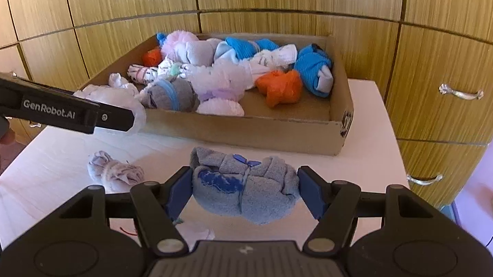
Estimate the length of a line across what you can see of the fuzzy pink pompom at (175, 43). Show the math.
Real size ≈ 5.7 cm
Edges: (163, 55), (189, 31)
Size in the image = √((189 - 163)² + (55 - 31)²) = 35 px
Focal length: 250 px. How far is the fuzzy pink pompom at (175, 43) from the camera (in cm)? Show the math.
Distance = focal length × real size / size in the image = 250 × 5.7 / 35 = 40.7 cm
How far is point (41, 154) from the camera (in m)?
0.248
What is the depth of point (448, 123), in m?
0.403
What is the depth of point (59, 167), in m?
0.230
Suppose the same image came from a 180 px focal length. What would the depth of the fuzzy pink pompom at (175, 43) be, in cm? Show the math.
Distance = focal length × real size / size in the image = 180 × 5.7 / 35 = 29.3 cm
